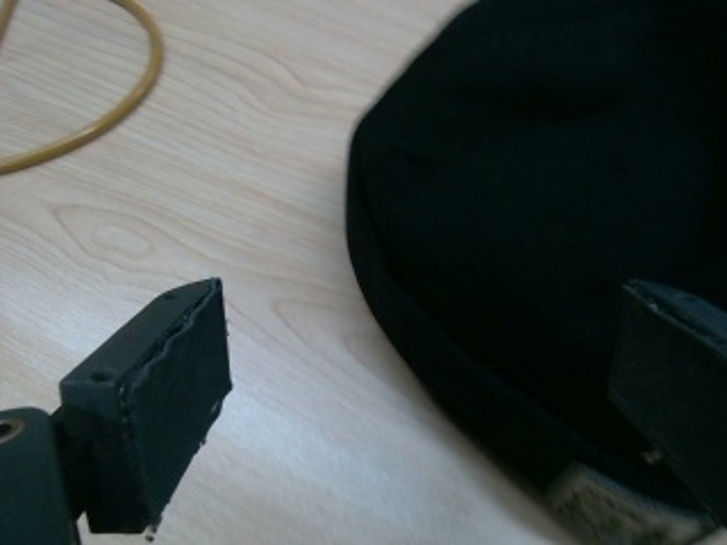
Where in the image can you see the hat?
[600,171]

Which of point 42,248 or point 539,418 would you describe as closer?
point 539,418

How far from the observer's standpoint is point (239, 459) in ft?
0.490

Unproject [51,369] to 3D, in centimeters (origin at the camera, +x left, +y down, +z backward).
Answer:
(10.0, 3.1, -16.0)

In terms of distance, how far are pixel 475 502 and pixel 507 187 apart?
0.306 feet

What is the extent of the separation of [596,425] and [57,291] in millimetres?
177

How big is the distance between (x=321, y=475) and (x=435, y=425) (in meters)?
0.039

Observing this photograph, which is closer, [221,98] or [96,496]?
[96,496]

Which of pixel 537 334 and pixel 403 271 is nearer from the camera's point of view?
pixel 537 334

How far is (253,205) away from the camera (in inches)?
8.03

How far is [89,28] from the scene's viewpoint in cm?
26.2

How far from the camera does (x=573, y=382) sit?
0.386 feet

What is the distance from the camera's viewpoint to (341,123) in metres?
0.236

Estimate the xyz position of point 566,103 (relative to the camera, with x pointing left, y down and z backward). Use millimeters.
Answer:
(-54, -45, -130)

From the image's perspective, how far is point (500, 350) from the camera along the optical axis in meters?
0.128

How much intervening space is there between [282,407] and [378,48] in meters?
0.205

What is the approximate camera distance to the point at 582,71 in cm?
12.8

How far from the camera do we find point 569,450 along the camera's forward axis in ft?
0.403
